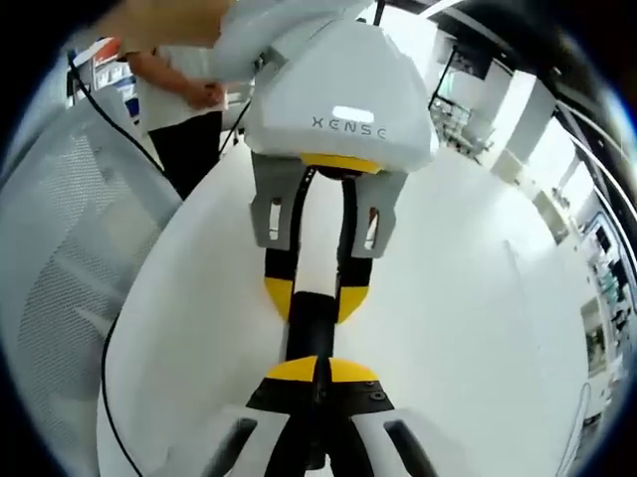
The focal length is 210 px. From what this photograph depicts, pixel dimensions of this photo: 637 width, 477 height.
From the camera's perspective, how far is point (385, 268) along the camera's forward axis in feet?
0.741

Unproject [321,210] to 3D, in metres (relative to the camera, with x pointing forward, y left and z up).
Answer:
(0.263, -0.003, 0.058)

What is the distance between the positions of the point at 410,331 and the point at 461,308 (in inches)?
3.42

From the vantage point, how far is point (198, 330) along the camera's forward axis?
156 mm

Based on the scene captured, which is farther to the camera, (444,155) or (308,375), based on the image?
(444,155)

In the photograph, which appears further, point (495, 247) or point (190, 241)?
point (495, 247)

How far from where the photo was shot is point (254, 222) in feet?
0.423

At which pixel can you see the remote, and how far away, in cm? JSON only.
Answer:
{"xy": [311, 324], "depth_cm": 15.8}

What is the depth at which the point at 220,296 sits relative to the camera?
0.584ft

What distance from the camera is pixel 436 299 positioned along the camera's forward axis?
21.2 cm

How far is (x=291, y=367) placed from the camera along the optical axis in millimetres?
91

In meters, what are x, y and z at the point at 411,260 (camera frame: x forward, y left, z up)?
(0.239, -0.112, -0.006)

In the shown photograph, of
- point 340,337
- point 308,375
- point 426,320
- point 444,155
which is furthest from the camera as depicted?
point 444,155

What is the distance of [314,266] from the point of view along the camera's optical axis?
213 millimetres

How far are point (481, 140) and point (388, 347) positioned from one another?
125.00 inches

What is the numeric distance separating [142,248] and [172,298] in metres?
0.100

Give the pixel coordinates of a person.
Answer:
(183, 109)

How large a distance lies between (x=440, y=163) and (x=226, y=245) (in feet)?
1.777

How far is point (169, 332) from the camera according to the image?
14.7 cm
